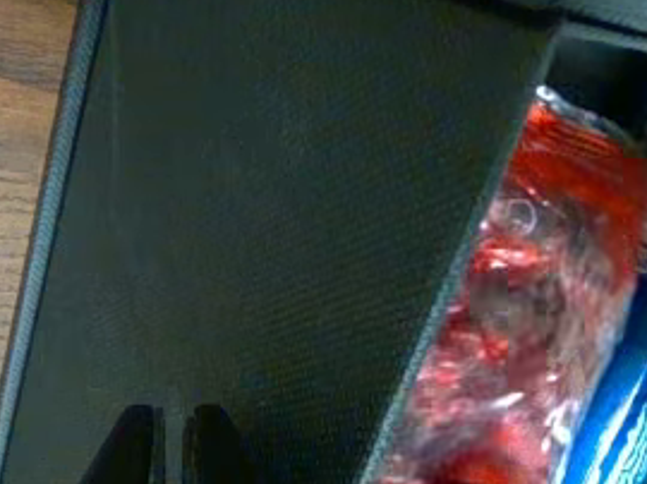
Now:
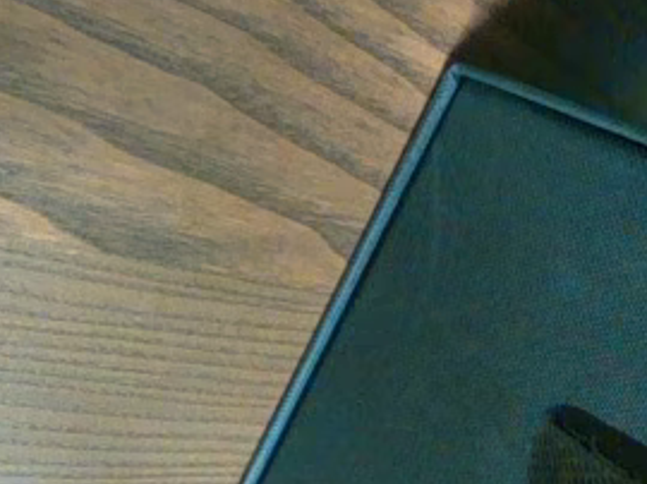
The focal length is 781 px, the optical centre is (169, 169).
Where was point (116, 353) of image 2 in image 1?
out of view
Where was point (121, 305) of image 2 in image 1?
out of view
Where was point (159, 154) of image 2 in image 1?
out of view
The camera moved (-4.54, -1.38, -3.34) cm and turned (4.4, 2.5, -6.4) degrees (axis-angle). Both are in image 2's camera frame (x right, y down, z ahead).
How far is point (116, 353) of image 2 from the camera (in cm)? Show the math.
Match in image 1: out of view, so can't triangulate
Depth ≈ 16.5 cm
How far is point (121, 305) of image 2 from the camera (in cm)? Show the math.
Match in image 1: out of view, so can't triangulate
Depth ≈ 16.0 cm
